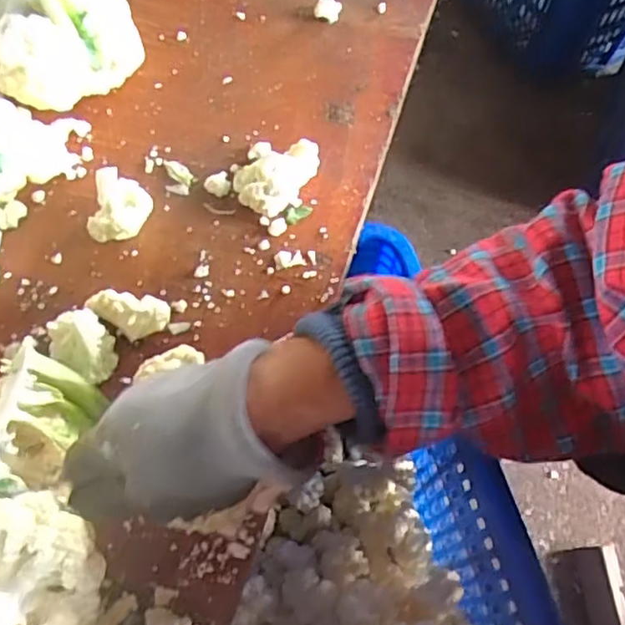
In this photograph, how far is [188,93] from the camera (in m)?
0.54

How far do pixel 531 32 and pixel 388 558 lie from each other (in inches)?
35.87

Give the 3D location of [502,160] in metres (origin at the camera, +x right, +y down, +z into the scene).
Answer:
(0.370, -0.297, 1.251)

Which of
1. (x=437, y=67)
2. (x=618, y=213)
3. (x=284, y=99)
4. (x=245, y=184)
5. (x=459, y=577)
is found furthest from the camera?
(x=437, y=67)

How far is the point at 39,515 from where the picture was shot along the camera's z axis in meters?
0.28

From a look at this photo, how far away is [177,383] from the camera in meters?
0.31

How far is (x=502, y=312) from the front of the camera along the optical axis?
0.974 feet

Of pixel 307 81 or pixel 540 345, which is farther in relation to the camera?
pixel 307 81

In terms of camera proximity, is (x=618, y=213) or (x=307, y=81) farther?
(x=307, y=81)

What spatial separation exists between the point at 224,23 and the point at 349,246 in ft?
0.83

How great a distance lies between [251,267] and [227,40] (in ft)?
0.75

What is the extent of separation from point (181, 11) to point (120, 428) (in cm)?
43.1

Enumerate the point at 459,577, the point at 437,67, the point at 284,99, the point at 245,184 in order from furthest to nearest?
the point at 437,67 > the point at 459,577 > the point at 284,99 > the point at 245,184

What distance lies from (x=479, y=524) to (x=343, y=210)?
0.28m

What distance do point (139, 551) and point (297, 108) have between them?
1.191 feet

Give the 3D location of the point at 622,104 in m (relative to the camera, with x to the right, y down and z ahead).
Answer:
(0.577, -0.387, 1.198)

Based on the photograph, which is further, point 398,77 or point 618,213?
point 398,77

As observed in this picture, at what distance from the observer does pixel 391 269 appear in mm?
601

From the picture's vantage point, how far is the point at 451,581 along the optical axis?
618mm

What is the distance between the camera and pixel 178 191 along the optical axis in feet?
1.66

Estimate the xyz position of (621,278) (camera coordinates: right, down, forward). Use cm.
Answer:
(13.1, -1.4, 27.2)

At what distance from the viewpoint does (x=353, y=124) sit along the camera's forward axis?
0.53 m

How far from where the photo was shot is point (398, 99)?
549mm
